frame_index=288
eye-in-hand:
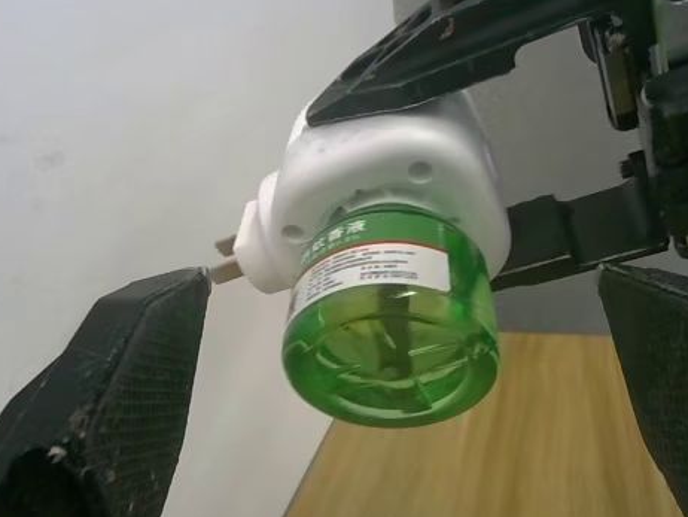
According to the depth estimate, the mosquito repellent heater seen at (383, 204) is 12.3 cm from the camera.
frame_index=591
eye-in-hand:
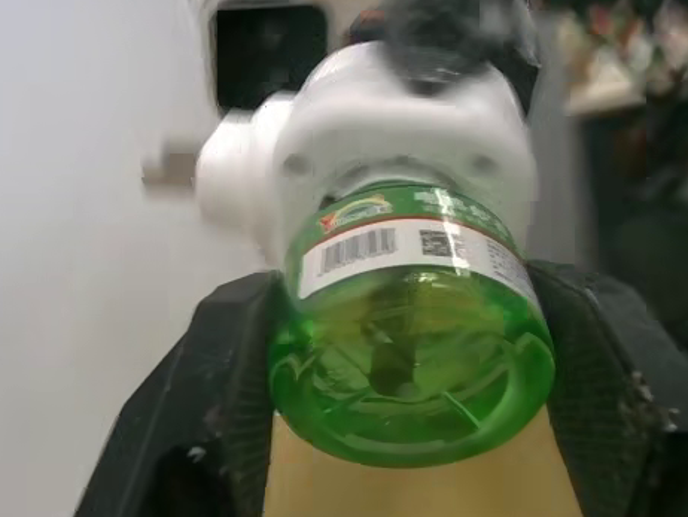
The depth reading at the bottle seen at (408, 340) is 8.4 cm.
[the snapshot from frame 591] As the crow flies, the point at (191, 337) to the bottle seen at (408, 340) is 3.0 cm.
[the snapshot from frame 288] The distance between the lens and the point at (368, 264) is 10.7 cm.
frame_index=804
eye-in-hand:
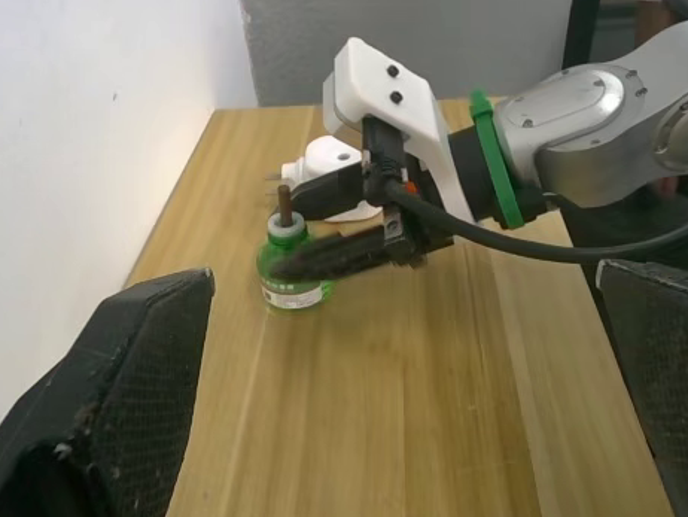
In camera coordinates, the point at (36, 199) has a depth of 34.5 cm.
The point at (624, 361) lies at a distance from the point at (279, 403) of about 25.0 cm.
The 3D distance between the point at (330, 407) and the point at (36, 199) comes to 21.0 cm.
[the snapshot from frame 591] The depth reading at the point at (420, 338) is 8.4 cm.
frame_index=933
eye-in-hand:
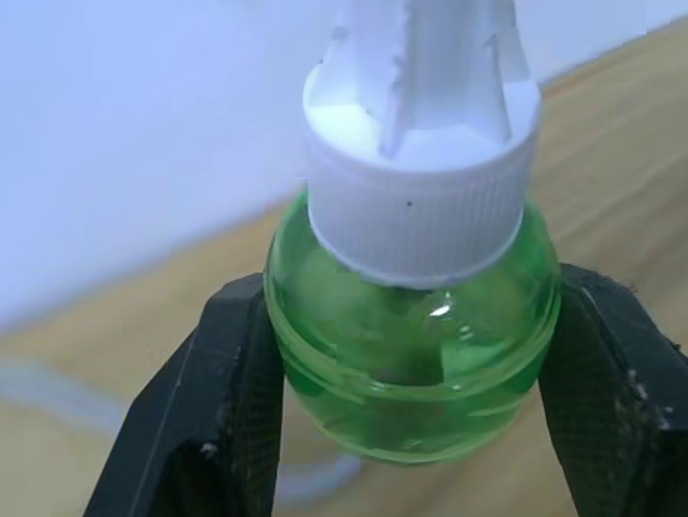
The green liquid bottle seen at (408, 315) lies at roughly 6.9 cm from the camera.
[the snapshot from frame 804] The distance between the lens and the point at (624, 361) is 9.8 cm.
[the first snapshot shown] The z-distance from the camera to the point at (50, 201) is 25.2 cm.
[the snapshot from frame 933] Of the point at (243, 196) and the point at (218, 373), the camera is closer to the point at (218, 373).
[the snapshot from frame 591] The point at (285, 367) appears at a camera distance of 8.6 cm.
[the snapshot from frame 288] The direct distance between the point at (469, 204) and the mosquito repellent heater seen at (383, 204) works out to 1.9 cm.
